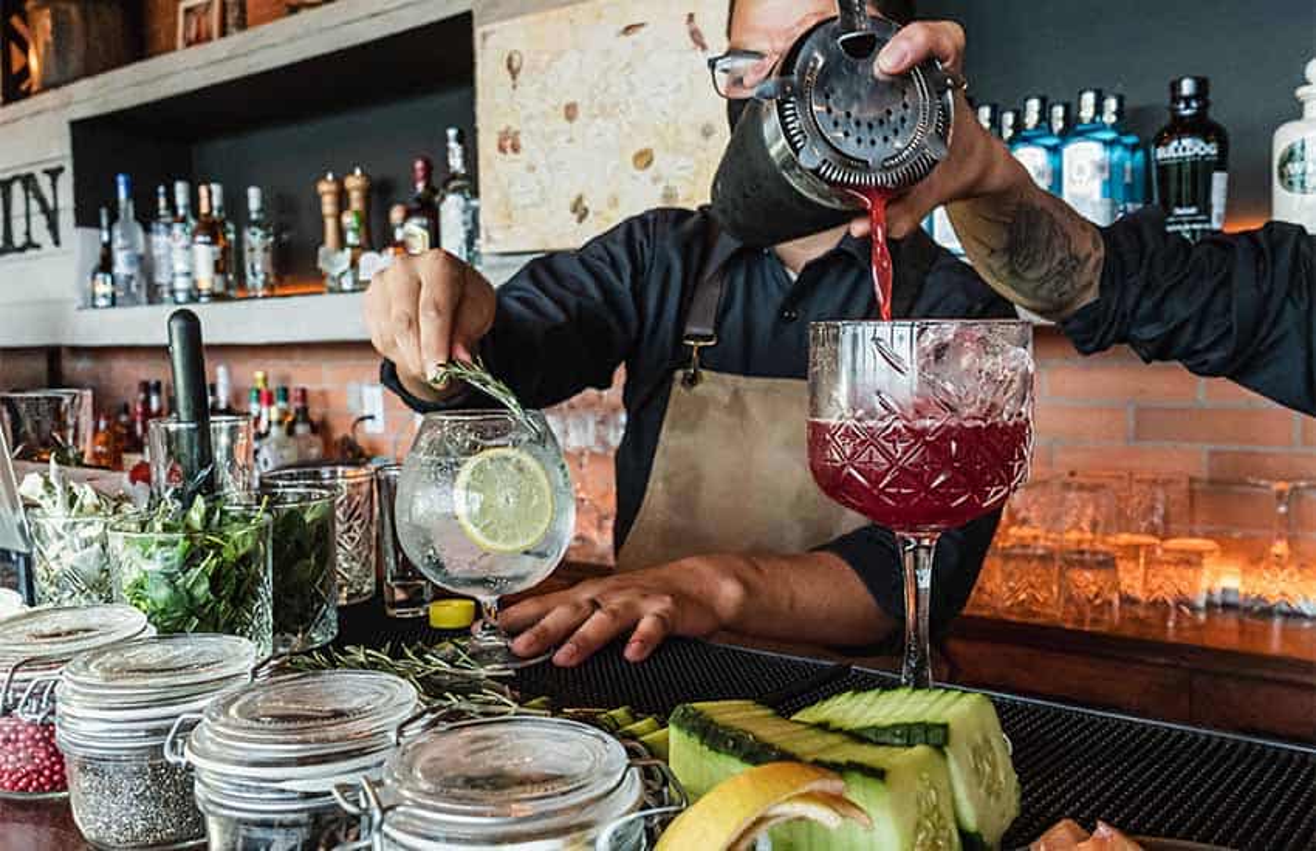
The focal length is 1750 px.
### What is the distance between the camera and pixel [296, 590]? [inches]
Roughly 41.4 inches.

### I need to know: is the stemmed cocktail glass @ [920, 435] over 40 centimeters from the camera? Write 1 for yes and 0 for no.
1

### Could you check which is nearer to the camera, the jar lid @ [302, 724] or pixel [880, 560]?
The jar lid @ [302, 724].

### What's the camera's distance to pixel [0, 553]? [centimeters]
Roughly 117.1 centimeters.

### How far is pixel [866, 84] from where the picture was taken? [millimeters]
Roughly 960 millimeters.

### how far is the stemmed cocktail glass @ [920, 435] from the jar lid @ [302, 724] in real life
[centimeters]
Roughly 34.2 centimeters.

